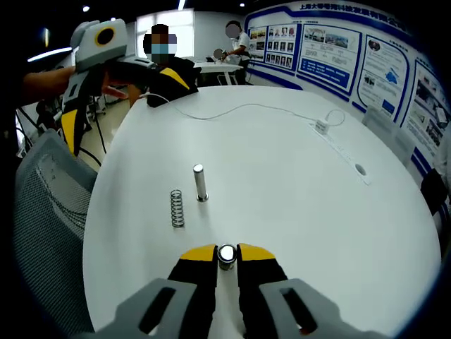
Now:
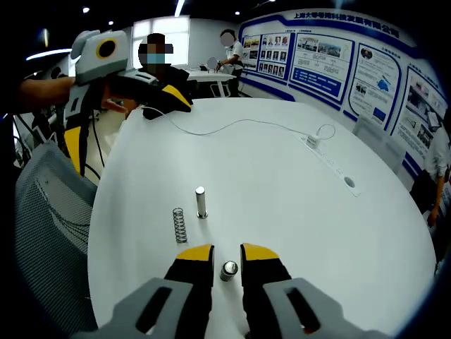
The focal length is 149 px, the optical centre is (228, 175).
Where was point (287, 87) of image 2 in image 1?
[295, 77]
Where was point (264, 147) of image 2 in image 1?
[271, 131]
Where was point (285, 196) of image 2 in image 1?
[292, 180]
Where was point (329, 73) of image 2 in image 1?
[337, 63]
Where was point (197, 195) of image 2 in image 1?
[196, 174]
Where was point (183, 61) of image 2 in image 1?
[189, 53]
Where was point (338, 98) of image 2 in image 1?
[347, 89]
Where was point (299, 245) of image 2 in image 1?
[307, 233]
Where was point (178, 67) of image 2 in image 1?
[183, 58]
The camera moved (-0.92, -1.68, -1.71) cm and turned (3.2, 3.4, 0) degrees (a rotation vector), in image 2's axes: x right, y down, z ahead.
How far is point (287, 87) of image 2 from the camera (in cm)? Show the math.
In image 1: (295, 77)
Lens distortion: too large to triangulate
Depth ≈ 233.5 cm
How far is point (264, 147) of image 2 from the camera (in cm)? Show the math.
In image 1: (271, 131)
Lens distortion: small
Without the rotation = (271, 131) rotated by (-3.2, -3.4, 0) degrees = (261, 140)
Shift in y = 140 - 147 = -7 px, too small to triangulate
Depth ≈ 37.7 cm
